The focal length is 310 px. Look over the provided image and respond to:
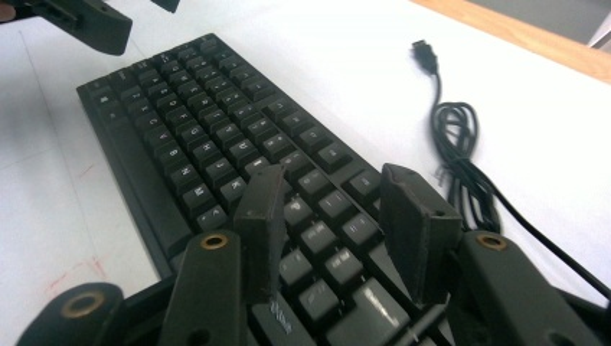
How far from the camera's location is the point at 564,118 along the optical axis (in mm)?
241

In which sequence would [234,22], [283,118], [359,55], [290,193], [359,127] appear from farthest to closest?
[234,22], [359,55], [359,127], [283,118], [290,193]

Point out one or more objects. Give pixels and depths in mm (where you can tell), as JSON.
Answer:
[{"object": "cable", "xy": [457, 136]}, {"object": "keys", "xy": [317, 238], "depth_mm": 155}]

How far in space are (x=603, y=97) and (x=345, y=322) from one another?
28.9 centimetres

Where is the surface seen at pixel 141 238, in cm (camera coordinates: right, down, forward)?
(-9.5, 3.9, 18.2)

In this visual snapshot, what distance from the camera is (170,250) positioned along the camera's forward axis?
0.158 meters

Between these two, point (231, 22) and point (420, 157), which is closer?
point (420, 157)

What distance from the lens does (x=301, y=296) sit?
138mm

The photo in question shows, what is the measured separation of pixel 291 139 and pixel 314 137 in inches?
0.63

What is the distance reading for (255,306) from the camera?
0.138m

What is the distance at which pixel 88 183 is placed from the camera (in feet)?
0.683

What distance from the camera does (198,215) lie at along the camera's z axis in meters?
0.171

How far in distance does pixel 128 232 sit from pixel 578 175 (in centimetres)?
28.9

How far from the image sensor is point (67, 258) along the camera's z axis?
0.575ft

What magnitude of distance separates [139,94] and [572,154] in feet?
1.042

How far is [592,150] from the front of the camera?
0.721ft

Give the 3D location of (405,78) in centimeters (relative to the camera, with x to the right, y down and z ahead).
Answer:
(8.8, -8.2, 27.3)

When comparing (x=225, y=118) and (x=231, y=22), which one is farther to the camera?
(x=231, y=22)
